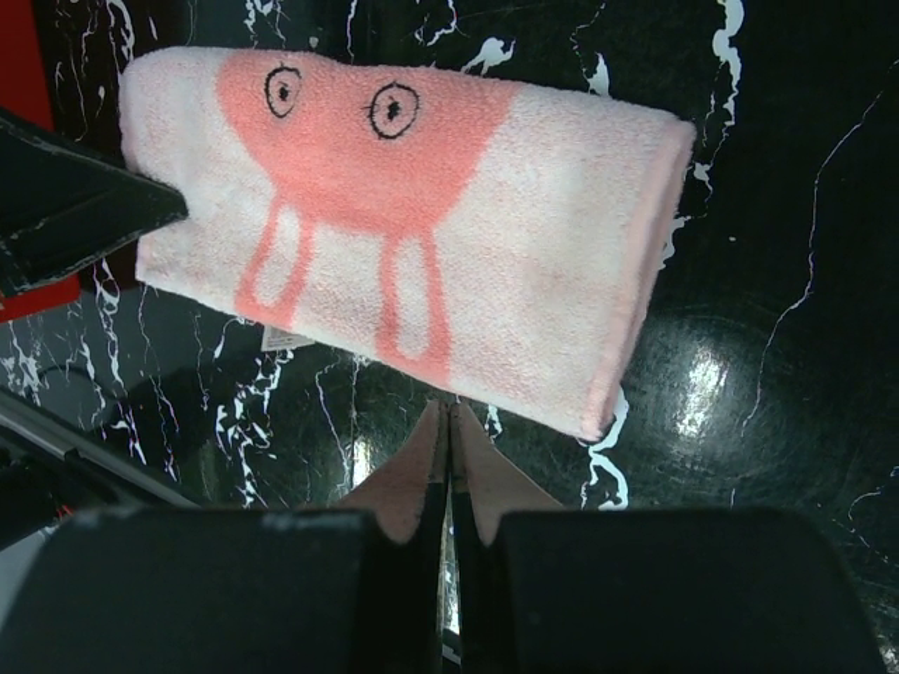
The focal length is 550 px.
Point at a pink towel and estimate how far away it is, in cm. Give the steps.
Position in the image: (454, 228)
Edges: (340, 345), (420, 69)
Apparent size = √((420 - 340)² + (345 - 69)²) = 287 px
True size ≈ 11.4 cm
Depth = focal length · true size / apparent size = 550 · 11.4 / 287 = 21.8 cm
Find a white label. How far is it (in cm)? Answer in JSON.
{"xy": [270, 343], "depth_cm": 30.1}
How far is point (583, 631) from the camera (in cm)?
3.0
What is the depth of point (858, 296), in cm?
16.8
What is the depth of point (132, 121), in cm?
25.3
